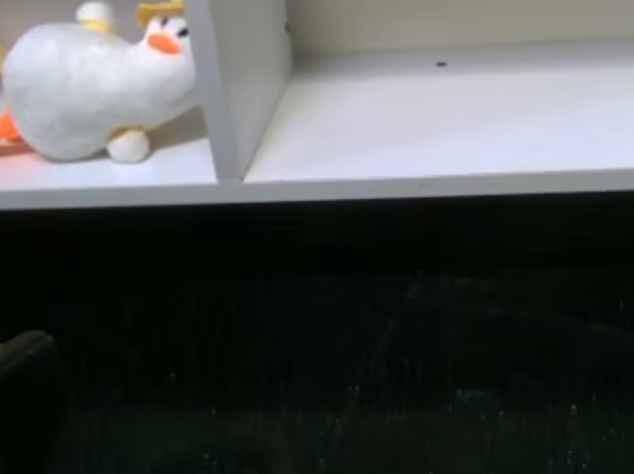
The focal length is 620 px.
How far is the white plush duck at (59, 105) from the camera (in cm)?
34.7
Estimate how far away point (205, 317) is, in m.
0.36
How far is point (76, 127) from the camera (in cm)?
33.9
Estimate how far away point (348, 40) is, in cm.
48.5
